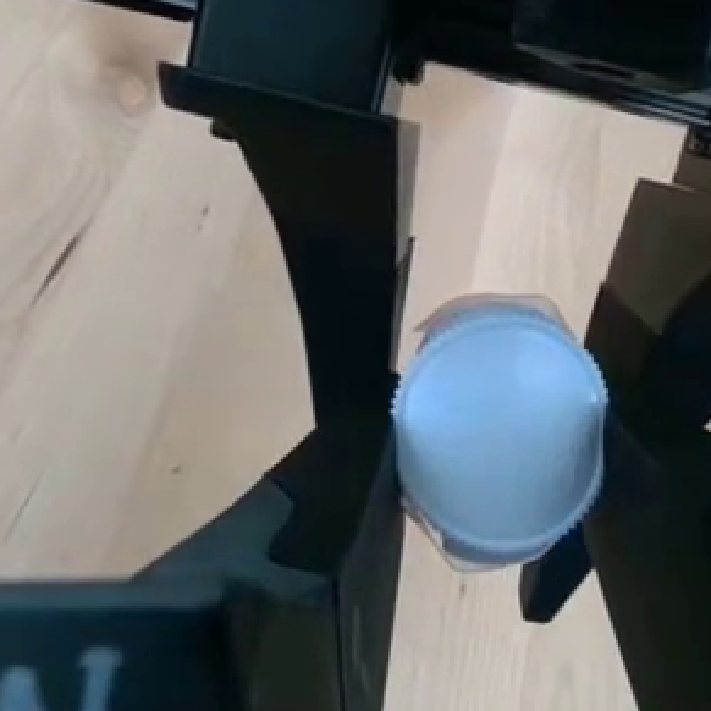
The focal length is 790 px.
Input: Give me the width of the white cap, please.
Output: 25mm
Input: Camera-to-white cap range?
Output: 90mm
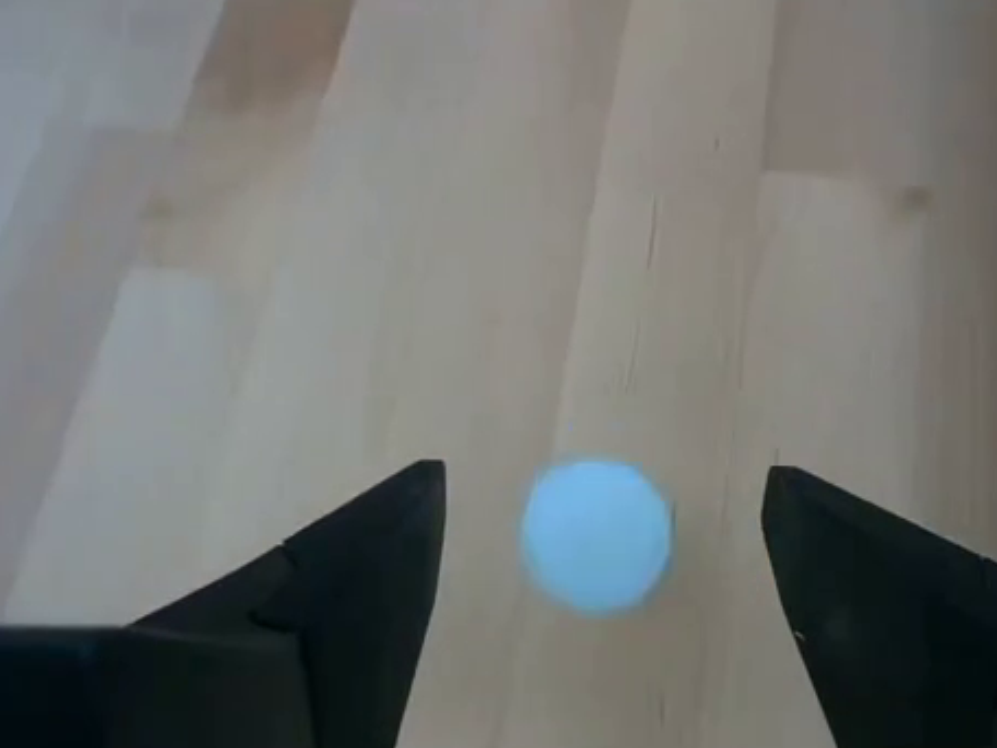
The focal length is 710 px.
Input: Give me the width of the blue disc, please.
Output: 26mm
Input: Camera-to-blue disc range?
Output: 121mm
